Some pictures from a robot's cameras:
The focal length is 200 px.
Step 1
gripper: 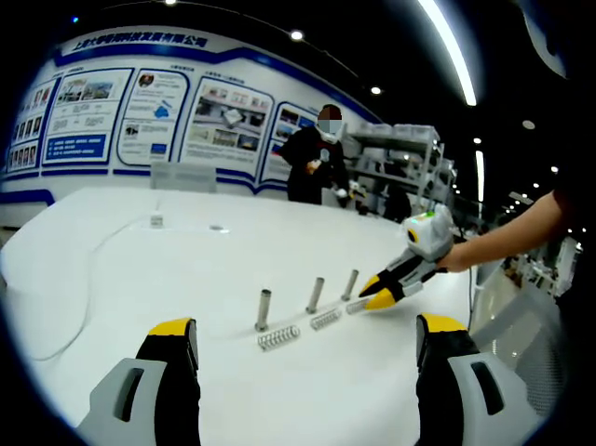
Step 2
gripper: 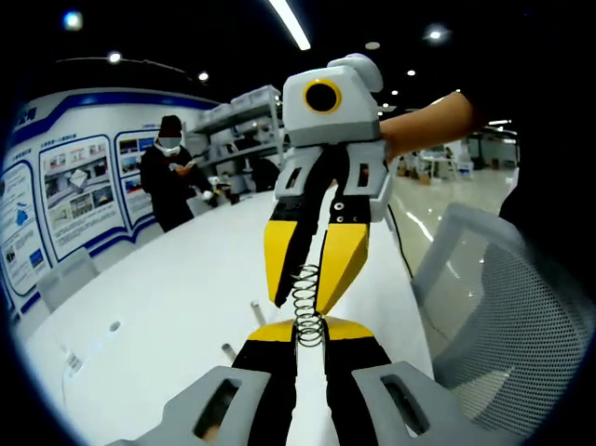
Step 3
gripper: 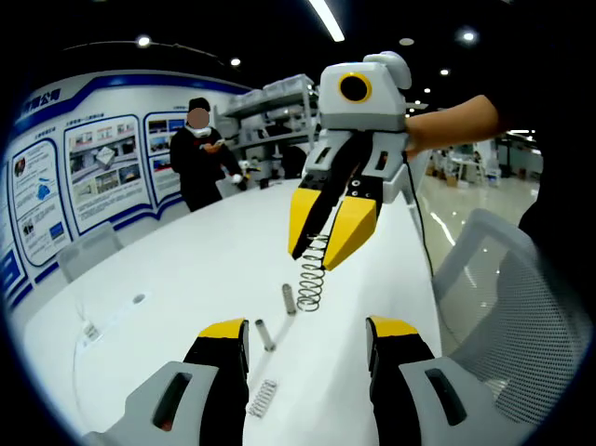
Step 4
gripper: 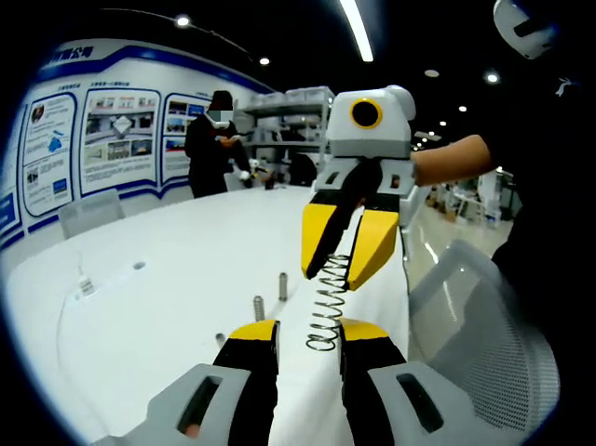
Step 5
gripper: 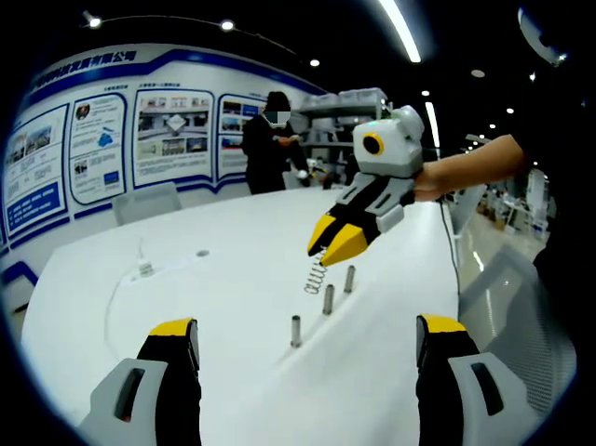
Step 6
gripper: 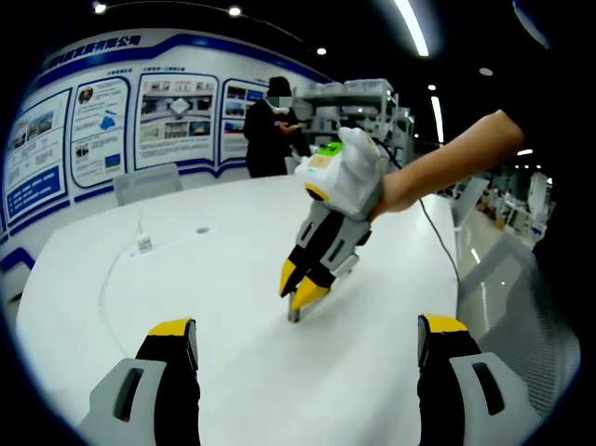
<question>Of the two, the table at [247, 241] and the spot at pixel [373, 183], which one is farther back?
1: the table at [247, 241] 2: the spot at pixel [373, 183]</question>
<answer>1</answer>
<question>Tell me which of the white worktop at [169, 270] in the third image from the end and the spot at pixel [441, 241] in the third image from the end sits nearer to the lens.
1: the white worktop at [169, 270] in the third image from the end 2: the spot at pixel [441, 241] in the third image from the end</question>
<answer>1</answer>
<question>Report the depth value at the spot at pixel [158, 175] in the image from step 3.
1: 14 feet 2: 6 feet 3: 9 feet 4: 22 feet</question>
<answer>2</answer>
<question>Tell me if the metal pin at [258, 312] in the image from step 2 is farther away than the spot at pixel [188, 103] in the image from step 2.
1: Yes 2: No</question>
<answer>2</answer>
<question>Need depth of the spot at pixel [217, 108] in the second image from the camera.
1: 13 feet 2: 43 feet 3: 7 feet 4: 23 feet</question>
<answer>3</answer>
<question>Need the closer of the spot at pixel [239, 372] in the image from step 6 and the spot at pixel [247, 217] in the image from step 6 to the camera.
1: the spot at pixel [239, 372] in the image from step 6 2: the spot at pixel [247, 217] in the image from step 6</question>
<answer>1</answer>
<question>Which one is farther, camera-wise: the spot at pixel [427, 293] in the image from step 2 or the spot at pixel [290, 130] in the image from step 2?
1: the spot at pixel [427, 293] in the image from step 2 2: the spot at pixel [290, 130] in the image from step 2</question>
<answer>1</answer>
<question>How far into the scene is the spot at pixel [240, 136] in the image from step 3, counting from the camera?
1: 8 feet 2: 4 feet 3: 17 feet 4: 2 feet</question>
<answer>1</answer>
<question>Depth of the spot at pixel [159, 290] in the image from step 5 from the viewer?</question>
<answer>1 foot</answer>
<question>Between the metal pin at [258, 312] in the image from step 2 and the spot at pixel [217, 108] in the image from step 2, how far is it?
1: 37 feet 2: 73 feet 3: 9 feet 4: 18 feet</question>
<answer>3</answer>
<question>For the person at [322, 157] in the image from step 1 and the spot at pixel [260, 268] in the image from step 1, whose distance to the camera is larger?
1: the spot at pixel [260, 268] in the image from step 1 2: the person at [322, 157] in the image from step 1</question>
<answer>2</answer>
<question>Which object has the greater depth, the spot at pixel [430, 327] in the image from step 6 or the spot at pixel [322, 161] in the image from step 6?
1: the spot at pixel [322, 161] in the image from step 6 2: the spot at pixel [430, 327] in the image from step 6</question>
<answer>1</answer>
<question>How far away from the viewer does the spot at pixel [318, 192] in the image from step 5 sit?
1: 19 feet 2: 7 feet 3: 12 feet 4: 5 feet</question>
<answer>4</answer>
